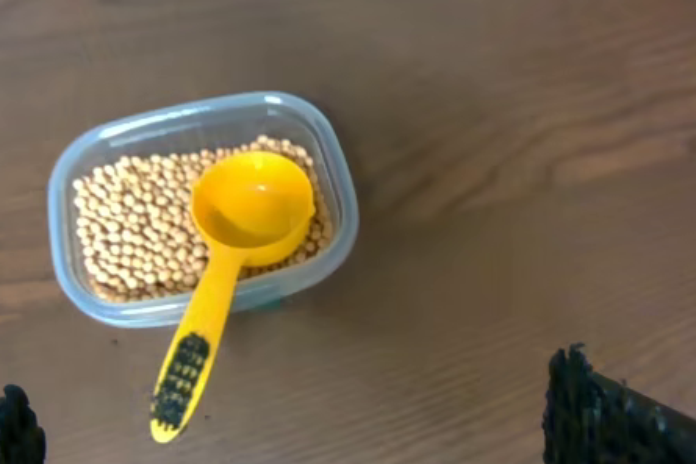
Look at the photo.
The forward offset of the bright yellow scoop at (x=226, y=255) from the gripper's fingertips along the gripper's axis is 6.1 inches.
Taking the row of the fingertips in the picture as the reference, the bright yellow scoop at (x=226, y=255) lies above it.
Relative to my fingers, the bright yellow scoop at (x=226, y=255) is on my left.
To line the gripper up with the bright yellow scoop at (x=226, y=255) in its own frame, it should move 1.0 inches to the left and 1.5 inches down.
